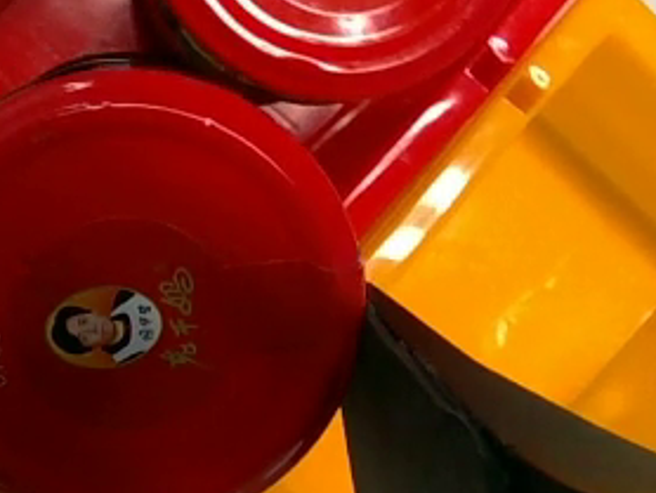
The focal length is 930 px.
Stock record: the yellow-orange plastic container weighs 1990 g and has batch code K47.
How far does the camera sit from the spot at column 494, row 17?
16 centimetres

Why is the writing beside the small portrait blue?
It isn't blue; it's gold.

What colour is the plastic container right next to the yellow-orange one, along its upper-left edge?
Red

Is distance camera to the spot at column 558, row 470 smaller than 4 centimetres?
no

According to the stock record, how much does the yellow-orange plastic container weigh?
1990 g

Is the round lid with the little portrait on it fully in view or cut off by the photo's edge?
It is partly cut off by the left edge of the photo.

